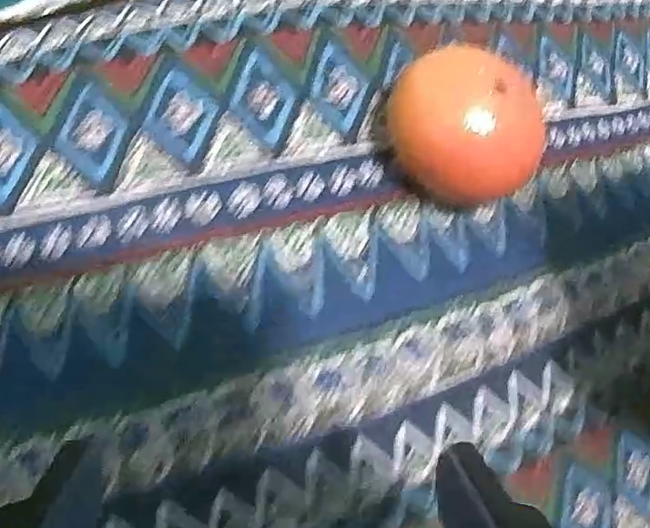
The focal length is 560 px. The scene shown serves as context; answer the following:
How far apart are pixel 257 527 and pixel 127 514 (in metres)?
0.043

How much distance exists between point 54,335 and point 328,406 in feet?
0.324

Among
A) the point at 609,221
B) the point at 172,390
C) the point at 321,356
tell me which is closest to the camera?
the point at 172,390

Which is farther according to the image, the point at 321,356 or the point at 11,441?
the point at 321,356

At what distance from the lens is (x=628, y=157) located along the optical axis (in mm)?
288

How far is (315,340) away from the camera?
20.2 cm

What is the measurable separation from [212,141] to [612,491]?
0.223m

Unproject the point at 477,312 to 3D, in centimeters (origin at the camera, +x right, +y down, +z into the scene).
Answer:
(6.3, 1.9, 22.5)

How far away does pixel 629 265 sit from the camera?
258 millimetres

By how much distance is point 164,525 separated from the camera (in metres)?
0.159

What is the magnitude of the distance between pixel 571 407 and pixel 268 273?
140 mm

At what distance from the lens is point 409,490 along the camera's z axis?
7.38 inches

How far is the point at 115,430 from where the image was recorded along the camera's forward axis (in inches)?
6.56

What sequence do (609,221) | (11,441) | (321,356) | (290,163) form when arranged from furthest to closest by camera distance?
(609,221)
(290,163)
(321,356)
(11,441)

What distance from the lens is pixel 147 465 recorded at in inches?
6.51

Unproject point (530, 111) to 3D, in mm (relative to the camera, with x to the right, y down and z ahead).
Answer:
(83, -62, 209)

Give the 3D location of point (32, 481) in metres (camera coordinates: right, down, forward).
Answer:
(-0.092, 0.068, 0.149)

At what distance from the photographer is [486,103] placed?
0.654ft

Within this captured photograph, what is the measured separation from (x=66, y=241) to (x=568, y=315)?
0.213 metres

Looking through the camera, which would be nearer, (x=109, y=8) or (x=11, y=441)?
(x=11, y=441)

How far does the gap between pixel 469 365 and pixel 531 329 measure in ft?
0.123

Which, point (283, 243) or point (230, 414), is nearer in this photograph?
point (230, 414)

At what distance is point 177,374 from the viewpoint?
182mm
